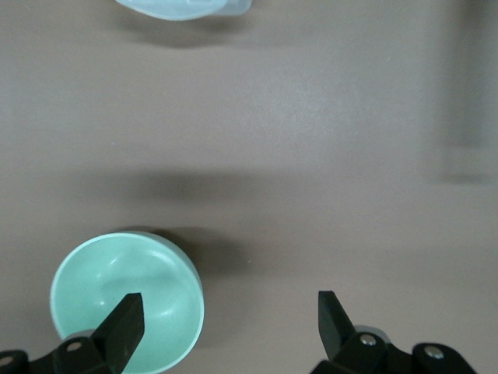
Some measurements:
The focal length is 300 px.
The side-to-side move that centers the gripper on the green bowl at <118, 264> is 12 cm left.
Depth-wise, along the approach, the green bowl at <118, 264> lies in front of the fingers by 14 cm.
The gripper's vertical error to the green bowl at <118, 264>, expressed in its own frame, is 3 cm down.
